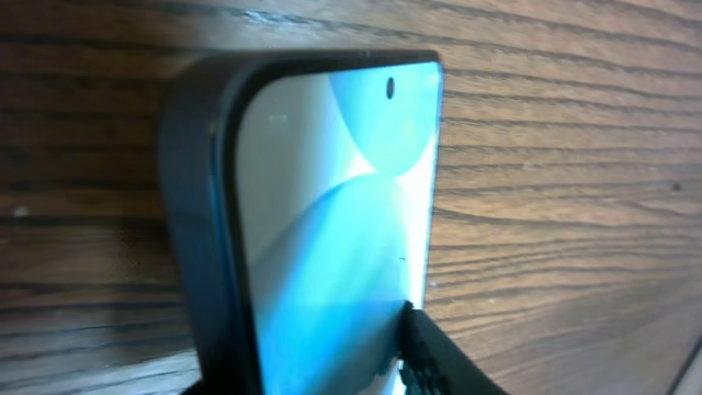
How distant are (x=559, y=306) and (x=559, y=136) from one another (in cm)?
9.0

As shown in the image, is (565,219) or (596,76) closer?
(596,76)

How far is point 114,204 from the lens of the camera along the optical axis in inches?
2.75

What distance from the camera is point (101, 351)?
0.258ft

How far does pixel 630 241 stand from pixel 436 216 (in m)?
0.14

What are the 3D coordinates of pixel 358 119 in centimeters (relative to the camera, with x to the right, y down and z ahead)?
(0.1, -1.5, 7.0)

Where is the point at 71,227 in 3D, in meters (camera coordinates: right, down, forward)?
(-0.054, 0.006, 0.068)

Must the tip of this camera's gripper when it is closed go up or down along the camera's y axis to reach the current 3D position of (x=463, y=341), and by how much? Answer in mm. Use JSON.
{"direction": "down", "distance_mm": 24}

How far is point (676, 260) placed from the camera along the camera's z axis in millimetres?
222

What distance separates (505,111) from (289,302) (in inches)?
3.48

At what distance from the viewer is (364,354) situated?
8.3cm

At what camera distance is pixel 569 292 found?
171 mm

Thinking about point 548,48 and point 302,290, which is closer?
point 302,290

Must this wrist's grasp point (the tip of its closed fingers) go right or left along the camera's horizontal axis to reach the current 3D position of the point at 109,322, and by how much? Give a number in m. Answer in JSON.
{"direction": "left", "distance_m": 0.052}

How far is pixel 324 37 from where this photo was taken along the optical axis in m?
0.08

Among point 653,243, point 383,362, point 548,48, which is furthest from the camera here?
point 653,243

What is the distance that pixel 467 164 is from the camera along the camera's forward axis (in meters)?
0.11

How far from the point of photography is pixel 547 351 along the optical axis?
7.17 inches

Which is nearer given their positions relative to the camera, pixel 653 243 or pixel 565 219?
pixel 565 219

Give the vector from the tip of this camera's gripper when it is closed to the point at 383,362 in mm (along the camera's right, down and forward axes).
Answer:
(9, 7, -6)

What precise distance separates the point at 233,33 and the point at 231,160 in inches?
1.30

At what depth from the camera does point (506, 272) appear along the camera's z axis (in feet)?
0.46

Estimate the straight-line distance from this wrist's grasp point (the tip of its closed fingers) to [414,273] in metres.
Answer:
0.02

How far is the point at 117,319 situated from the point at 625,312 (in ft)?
0.85

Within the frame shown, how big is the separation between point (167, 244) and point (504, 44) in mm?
103

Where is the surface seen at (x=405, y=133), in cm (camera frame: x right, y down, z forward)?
(1.2, -1.5, 8.2)

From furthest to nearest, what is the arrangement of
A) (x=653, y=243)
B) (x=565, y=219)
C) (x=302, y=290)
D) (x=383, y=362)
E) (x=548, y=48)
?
(x=653, y=243)
(x=565, y=219)
(x=548, y=48)
(x=383, y=362)
(x=302, y=290)
